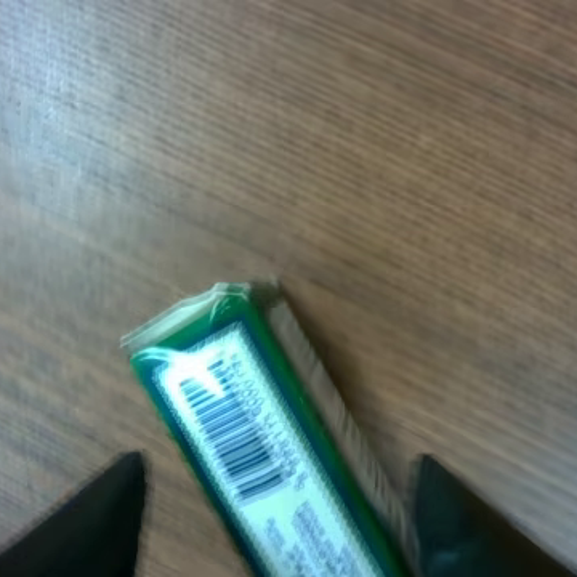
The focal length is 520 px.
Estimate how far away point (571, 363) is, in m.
0.114
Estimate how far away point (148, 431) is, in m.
0.122
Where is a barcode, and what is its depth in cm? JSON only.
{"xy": [236, 439], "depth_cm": 9.2}
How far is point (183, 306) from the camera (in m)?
0.121
